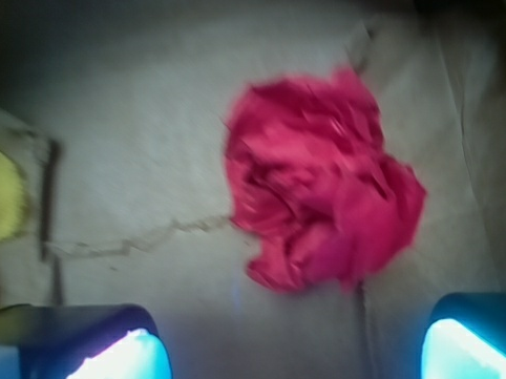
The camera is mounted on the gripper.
i wonder if the red paper is wider than 1.1 inches
Options: No | Yes
Yes
depth from camera for the red paper
Options: 0.6 inches | 1.1 inches | 1.8 inches | 3.0 inches
3.0 inches
